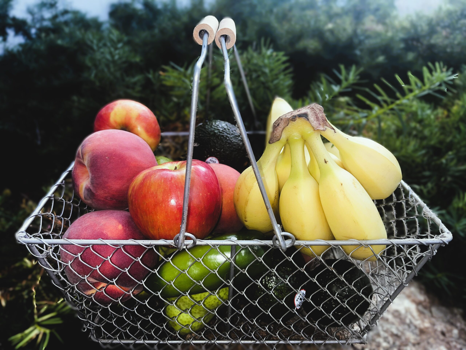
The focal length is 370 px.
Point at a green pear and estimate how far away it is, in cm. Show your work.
Location: (194, 310)
Opposite edges: (168, 322), (228, 293)
Size in the image = √((228 − 168)² + (322 − 293)²) = 67 px
Physical size ≈ 5.9 cm
Depth = focal length × physical size ÷ size in the image = 370 × 5.9 ÷ 67 = 32.6 cm
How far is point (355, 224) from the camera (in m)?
0.28
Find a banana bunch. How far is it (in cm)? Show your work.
Location: (319, 181)
Opposite edges: (264, 153), (384, 226)
Size in the image = √((384 − 264)² + (226 − 153)²) = 140 px
Physical size ≈ 11.6 cm
Depth = focal length × physical size ÷ size in the image = 370 × 11.6 ÷ 140 = 30.7 cm
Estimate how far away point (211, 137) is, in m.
0.44
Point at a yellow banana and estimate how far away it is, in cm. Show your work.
Location: (346, 203)
Opposite edges: (310, 132), (375, 258)
Size in the image = √((375 − 310)² + (258 − 132)²) = 142 px
Physical size ≈ 11.1 cm
Depth = focal length × physical size ÷ size in the image = 370 × 11.1 ÷ 142 = 28.9 cm
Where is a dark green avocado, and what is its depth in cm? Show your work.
Location: (278, 287)
Opposite edges: (262, 320), (295, 249)
Size in the image = √((295 − 262)² + (320 − 249)²) = 78 px
Physical size ≈ 6.7 cm
Depth = focal length × physical size ÷ size in the image = 370 × 6.7 ÷ 78 = 31.8 cm
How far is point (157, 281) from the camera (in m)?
0.32
